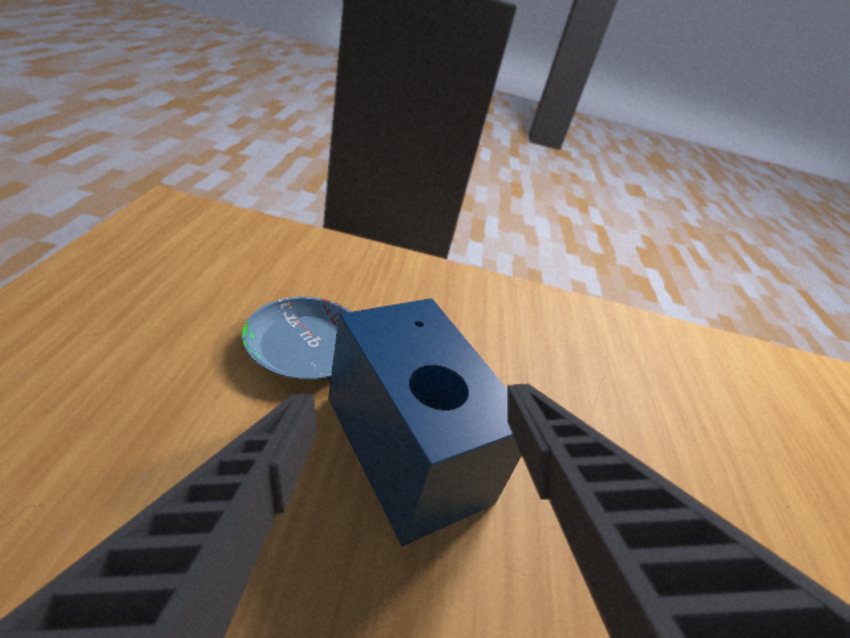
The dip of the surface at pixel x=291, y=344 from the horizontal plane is 0 deg.
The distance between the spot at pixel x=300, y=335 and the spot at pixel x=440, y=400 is 4.3 in.
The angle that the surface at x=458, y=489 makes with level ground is 90 deg.
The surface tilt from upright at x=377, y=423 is 0 deg.
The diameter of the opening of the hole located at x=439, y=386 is 1.0 in.
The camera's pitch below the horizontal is 37 deg.
